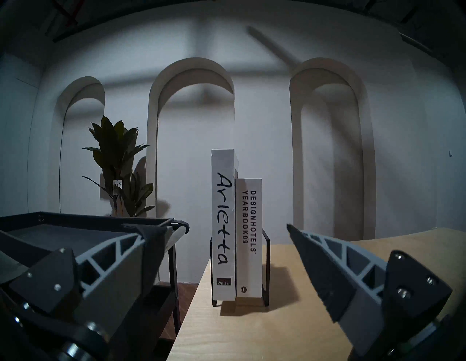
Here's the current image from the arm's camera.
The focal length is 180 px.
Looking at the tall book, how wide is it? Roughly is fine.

0.04 m.

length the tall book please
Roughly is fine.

0.27 m.

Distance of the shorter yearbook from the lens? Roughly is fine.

0.31 m.

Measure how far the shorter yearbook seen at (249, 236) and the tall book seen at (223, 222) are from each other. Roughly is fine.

0.05 m.

